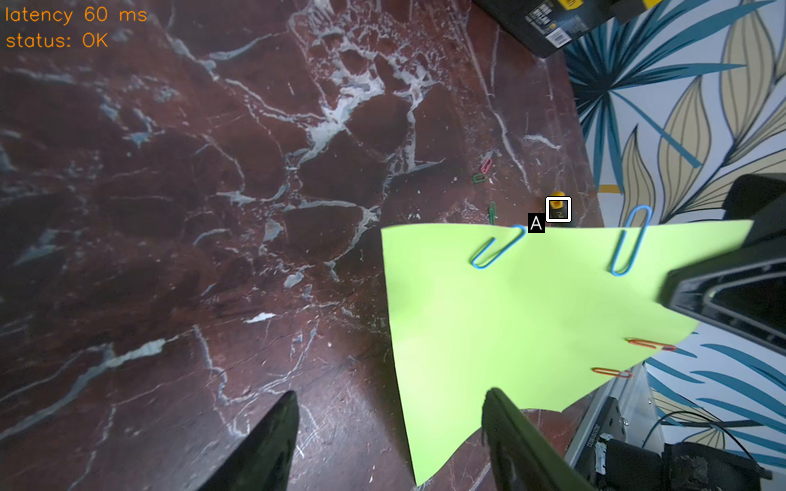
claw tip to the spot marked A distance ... 0.40 m
